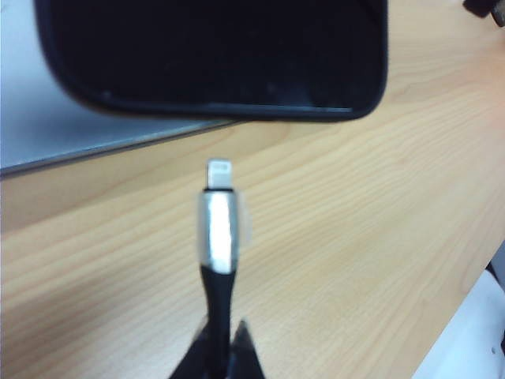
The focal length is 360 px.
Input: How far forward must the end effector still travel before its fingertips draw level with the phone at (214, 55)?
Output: 0.008 meters.
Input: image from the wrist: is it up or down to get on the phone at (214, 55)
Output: Up.
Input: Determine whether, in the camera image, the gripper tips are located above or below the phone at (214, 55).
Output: Below.
